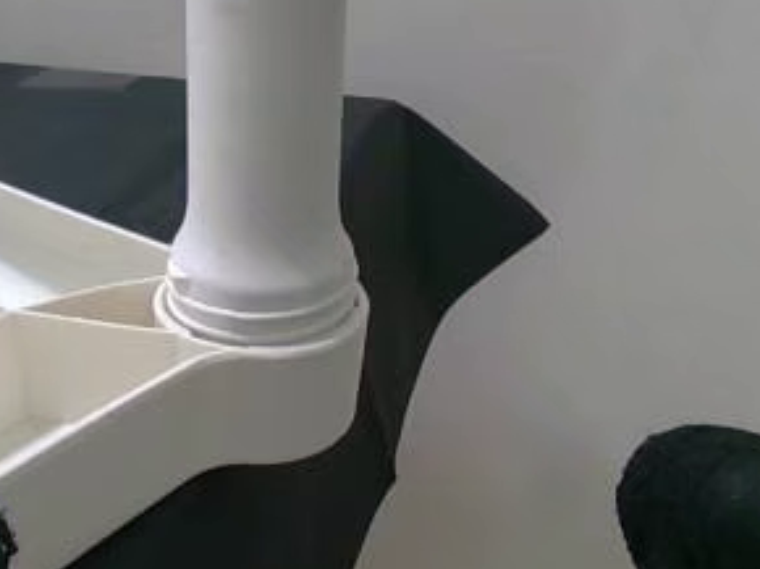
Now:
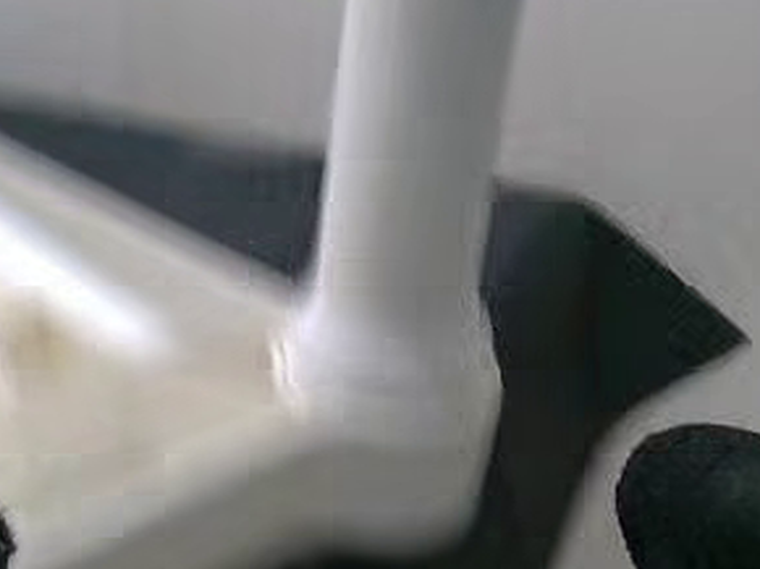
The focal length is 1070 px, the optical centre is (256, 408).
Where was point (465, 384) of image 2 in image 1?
[318, 300]
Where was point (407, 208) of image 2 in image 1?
[247, 149]
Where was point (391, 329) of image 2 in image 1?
[246, 258]
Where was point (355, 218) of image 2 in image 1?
[202, 163]
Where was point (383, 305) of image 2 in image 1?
[237, 238]
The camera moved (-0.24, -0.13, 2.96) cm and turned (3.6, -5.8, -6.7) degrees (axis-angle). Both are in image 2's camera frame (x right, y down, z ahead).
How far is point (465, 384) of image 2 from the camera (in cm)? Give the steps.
Same point in image 1: (318, 300)
Lens distortion: small
With the camera's turn undone = (318, 300) rotated by (-3.6, 5.8, 6.7) degrees = (435, 381)
Parallax in x = 435 - 465 = -30 px
Pixels from centre = 435 - 256 = 179 px
Depth = (focal length × move right - pixels from centre × move ahead) / parallax = (1070 × (-0.24) - 179 × 2.96) / (-30) = (-256.8 - 529.84) / (-30) = -786.64 / (-30) = 26.2 cm
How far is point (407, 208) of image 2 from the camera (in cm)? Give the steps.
Same point in image 1: (247, 149)
Lens distortion: small
With the camera's turn undone = (247, 149) rotated by (-3.6, 5.8, 6.7) degrees = (381, 225)
Parallax in x = 381 - 407 = -26 px
Pixels from centre = 381 - 256 = 125 px
Depth = (focal length × move right - pixels from centre × move ahead) / parallax = (1070 × (-0.24) - 125 × 2.96) / (-26) = (-256.8 - 370) / (-26) = -626.8 / (-26) = 24.1 cm
